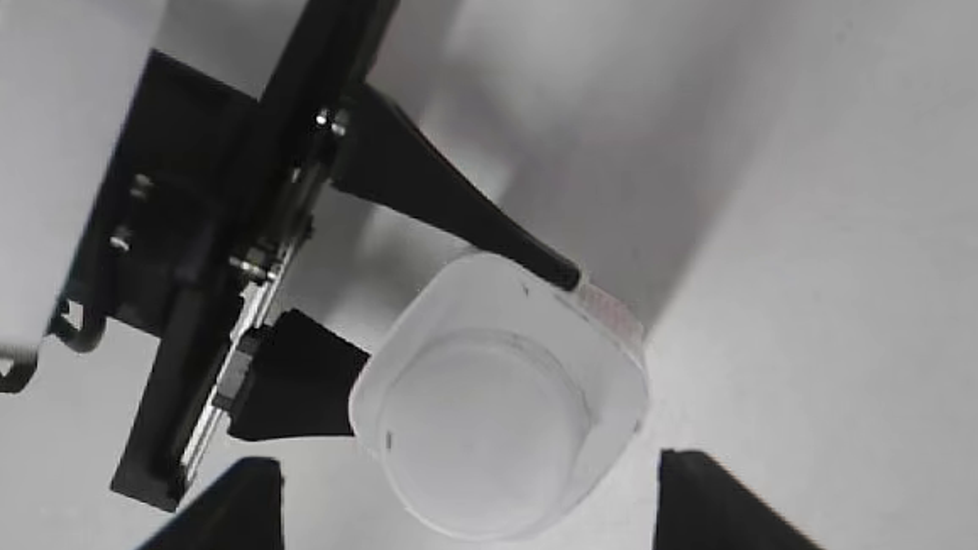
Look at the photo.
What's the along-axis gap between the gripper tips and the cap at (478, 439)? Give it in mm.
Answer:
32mm.
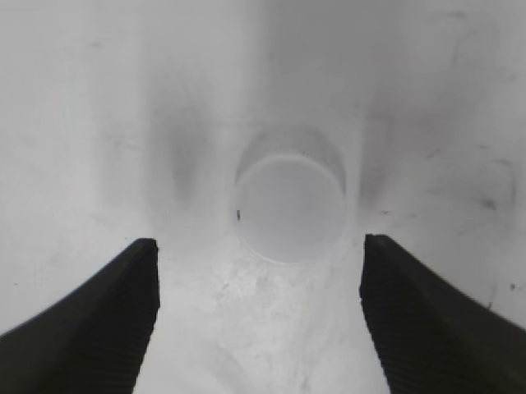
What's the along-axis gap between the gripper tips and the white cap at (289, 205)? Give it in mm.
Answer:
27mm.
